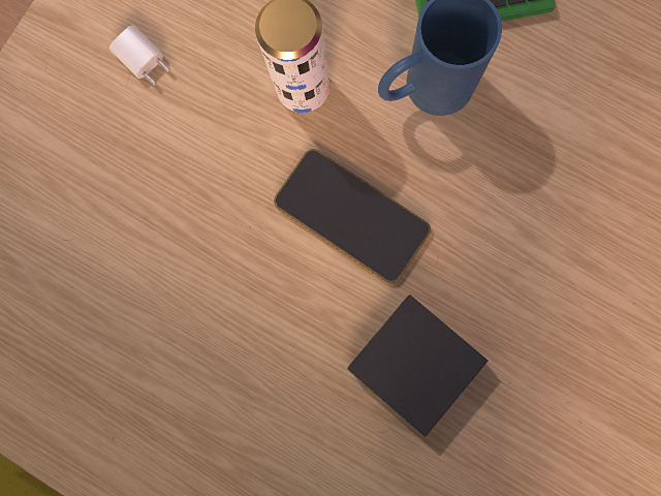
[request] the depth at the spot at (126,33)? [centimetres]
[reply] I'd estimate 60.6 cm.
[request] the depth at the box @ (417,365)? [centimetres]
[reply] I'd estimate 54.6 cm.
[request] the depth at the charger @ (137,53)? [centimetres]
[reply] I'd estimate 60.3 cm.
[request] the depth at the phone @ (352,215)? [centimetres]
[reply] I'd estimate 58.4 cm.
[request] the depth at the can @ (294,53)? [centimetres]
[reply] I'd estimate 47.4 cm.
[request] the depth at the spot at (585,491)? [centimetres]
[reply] I'd estimate 55.4 cm.
